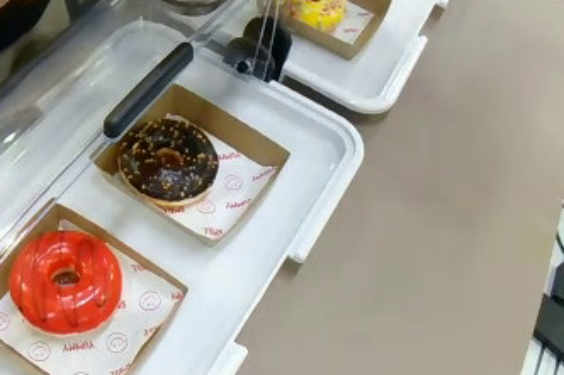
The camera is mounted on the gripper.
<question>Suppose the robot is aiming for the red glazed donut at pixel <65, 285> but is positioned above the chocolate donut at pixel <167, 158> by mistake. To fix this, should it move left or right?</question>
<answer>left</answer>
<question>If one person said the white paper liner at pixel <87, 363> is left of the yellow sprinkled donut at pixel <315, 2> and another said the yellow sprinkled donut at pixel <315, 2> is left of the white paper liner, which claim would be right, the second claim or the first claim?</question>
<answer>the first claim</answer>
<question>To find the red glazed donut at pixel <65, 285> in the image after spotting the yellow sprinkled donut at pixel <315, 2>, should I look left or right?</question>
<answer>left</answer>
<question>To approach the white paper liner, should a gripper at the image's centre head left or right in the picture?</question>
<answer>left</answer>
